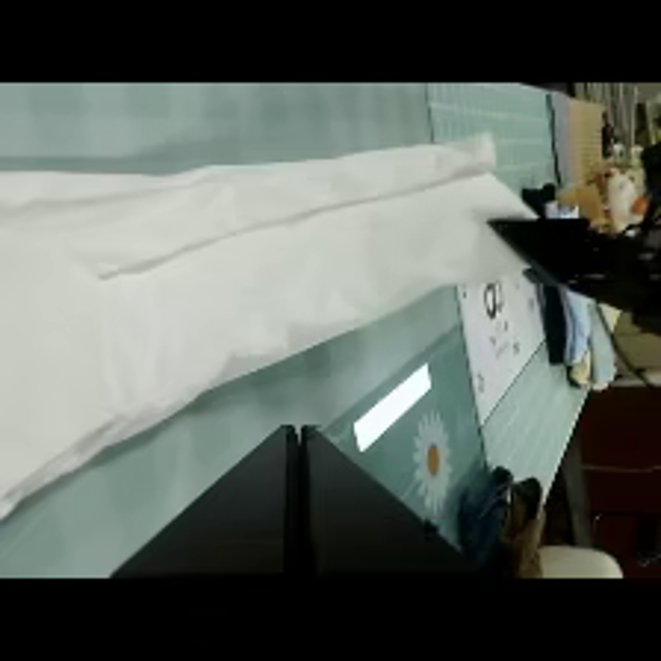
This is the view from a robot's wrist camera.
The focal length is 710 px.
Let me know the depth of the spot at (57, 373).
378 mm
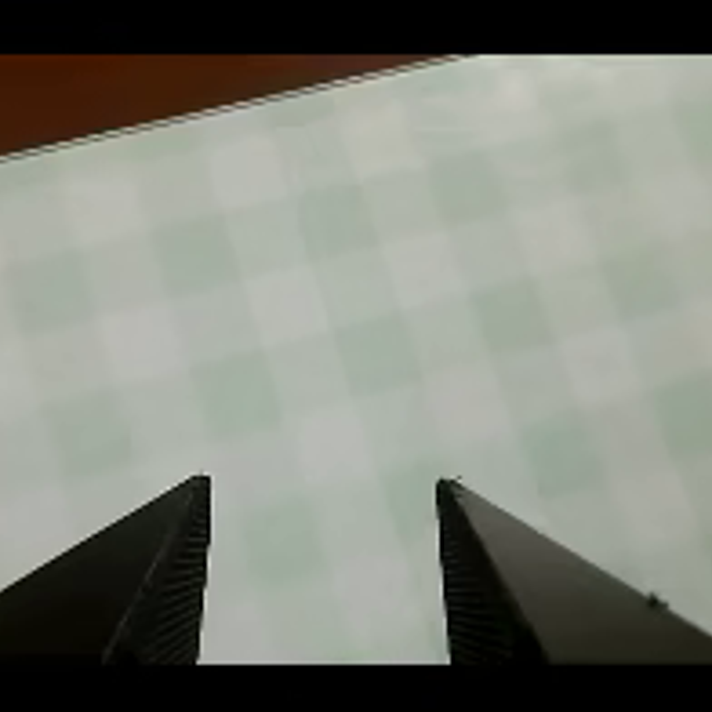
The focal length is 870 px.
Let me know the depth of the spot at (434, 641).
434 mm
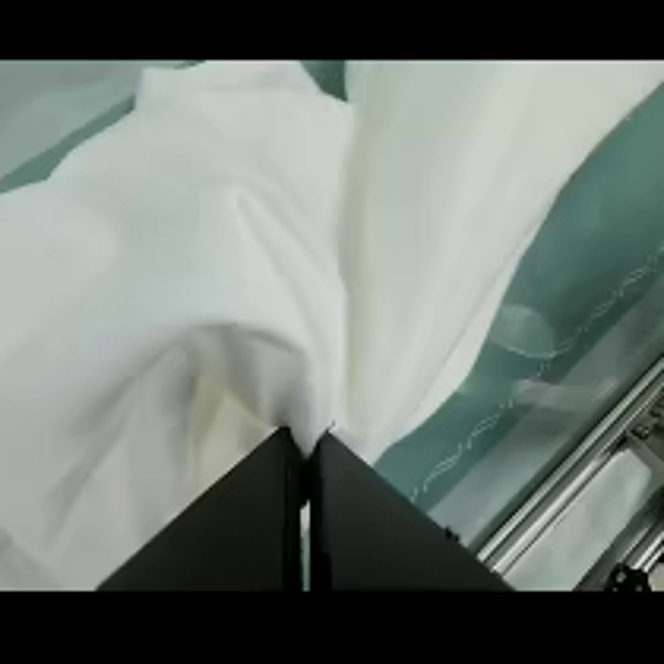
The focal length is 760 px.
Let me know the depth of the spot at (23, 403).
256 mm
